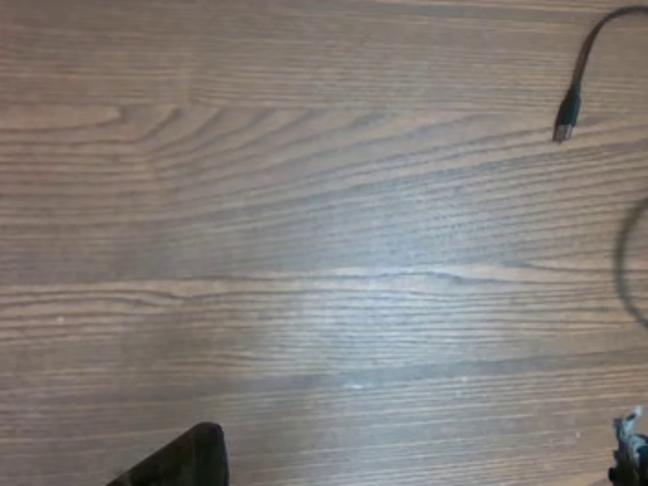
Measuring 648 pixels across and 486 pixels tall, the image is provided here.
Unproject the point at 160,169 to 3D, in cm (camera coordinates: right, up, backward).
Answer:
(-11.1, 5.1, -44.1)

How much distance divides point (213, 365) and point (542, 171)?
0.938 ft

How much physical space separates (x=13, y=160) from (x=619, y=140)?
45.1cm

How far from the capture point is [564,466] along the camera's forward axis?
417mm

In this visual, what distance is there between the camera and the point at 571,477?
0.416 m

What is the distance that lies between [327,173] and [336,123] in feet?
0.130

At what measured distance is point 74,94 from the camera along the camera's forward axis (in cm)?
44.8

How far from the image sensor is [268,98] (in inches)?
17.92

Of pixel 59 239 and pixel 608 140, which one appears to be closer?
pixel 59 239

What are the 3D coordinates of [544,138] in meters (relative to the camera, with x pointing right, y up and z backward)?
(0.178, 0.085, -0.461)

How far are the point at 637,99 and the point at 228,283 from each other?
366 mm

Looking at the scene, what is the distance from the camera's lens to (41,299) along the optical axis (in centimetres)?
42.2

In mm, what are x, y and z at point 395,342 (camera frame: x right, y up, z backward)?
(52, -71, -428)

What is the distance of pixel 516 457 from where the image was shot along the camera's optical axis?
41.7 centimetres

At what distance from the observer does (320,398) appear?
41.9 centimetres

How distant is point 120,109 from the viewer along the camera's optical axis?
44.8 cm

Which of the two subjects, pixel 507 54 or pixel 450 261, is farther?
pixel 507 54

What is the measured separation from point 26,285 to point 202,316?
0.112m

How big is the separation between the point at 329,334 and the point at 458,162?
164 mm

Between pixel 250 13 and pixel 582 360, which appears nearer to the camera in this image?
pixel 582 360

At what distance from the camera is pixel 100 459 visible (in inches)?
16.02
